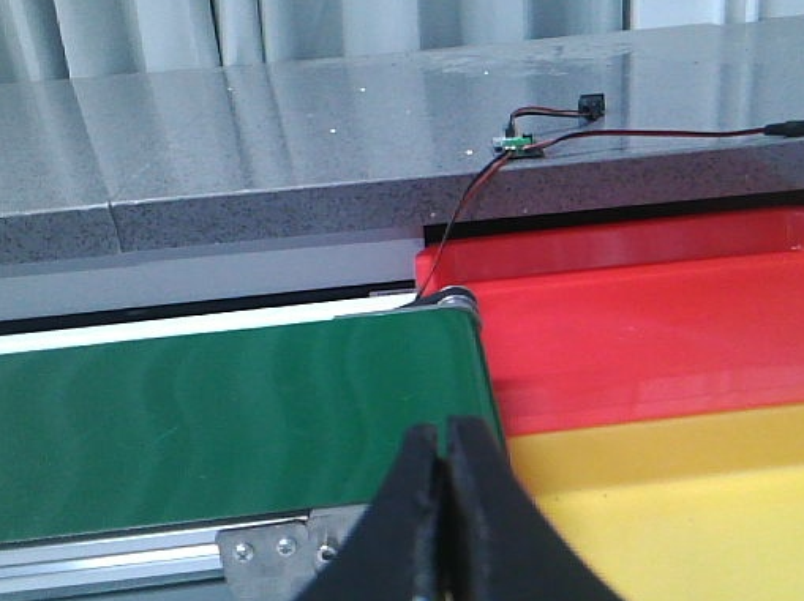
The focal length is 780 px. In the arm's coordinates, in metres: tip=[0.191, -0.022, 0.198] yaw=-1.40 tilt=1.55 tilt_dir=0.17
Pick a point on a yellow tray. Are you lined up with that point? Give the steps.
Yellow tray: at (758, 541)
Where the gripper would land, going straight down: below the picture
Offset right in the picture ≈ 0.118 m
Offset up in the picture ≈ 0.180 m
Picture right, in the arm's axes = (cos(yaw), sin(yaw)) = (cos(-1.40), sin(-1.40)) = (0.170, -0.985)
Picture up, in the arm's axes = (-sin(yaw), cos(yaw)) = (0.985, 0.170)
Move = offset right × picture right + offset up × picture up = 0.118 × (0.170, -0.985) + 0.180 × (0.985, 0.170) = (0.197, -0.086) m
Goal = tip + move = (0.191, -0.022) + (0.197, -0.086) = (0.388, -0.108) m
Length of the move = √(0.197² + (-0.086)²) = 0.215 m
Lined up (within 0.02 m)? 0.215 ≥ 0.02, so no
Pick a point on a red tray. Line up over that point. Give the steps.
Red tray: at (680, 322)
Where the gripper would land, going straight down: below the picture
Offset right in the picture ≈ 0.141 m
Offset up in the picture ≈ 0.381 m
Picture right, in the arm's axes = (cos(yaw), sin(yaw)) = (cos(-1.40), sin(-1.40)) = (0.170, -0.985)
Picture up, in the arm's axes = (-sin(yaw), cos(yaw)) = (0.985, 0.170)
Move = offset right × picture right + offset up × picture up = 0.141 × (0.170, -0.985) + 0.381 × (0.985, 0.170) = (0.399, -0.074) m
Goal = tip + move = (0.191, -0.022) + (0.399, -0.074) = (0.590, -0.096) m
Length of the move = √(0.399² + (-0.074)²) = 0.406 m
Lined up already (within 0.02 m)? 0.406 ≥ 0.02, so no
